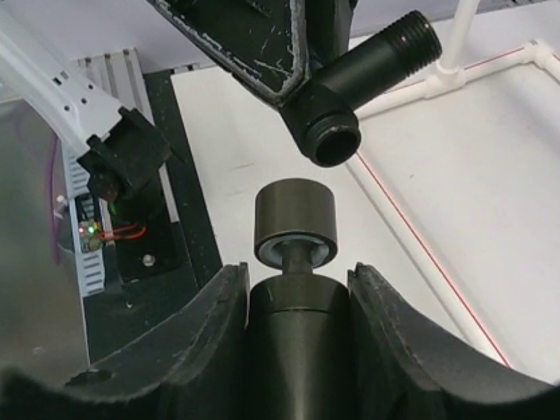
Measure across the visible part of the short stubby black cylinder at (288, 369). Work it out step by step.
True size ≈ 1.6 cm
Edges: (246, 369), (353, 369)
Size in the image = 353 - 246 = 107 px
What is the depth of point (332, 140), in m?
0.180
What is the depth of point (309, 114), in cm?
18.0
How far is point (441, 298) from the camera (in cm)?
59.5
